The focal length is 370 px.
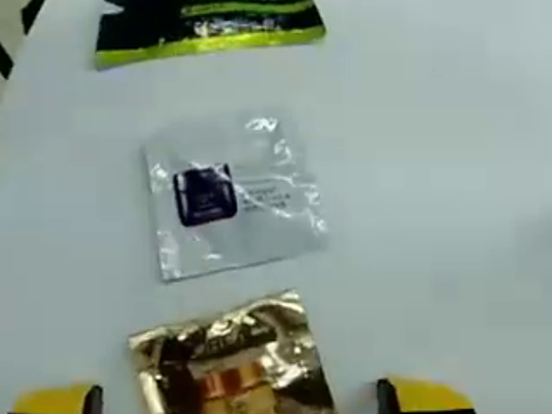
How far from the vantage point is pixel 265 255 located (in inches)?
5.49

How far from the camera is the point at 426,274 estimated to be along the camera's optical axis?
0.142 m

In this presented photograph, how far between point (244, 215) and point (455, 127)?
0.381 feet

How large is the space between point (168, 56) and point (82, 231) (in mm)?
95

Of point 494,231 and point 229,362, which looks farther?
point 494,231

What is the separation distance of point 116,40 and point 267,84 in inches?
3.36

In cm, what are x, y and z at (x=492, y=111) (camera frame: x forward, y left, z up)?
(17.7, -12.3, 5.4)

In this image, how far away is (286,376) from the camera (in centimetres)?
12.5

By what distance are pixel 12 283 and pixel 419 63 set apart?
22.9 centimetres

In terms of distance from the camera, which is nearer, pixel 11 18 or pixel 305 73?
pixel 305 73

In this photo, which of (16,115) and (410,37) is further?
(410,37)

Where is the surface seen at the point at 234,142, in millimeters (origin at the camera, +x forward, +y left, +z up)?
(154, 17, 27)

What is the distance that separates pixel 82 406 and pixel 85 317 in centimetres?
5.1

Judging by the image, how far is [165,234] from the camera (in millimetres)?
139

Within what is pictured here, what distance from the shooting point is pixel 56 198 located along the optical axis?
139 mm

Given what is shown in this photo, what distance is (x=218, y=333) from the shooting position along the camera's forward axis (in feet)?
0.421

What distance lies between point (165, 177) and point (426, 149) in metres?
0.119

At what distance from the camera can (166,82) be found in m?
0.162

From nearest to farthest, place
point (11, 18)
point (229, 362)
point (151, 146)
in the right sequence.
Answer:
point (229, 362) → point (151, 146) → point (11, 18)

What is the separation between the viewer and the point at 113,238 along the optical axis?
136 millimetres

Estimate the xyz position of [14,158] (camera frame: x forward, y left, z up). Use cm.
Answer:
(14.4, 12.5, 2.5)

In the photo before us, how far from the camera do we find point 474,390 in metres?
0.127

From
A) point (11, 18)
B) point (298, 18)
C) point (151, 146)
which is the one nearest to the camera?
point (151, 146)
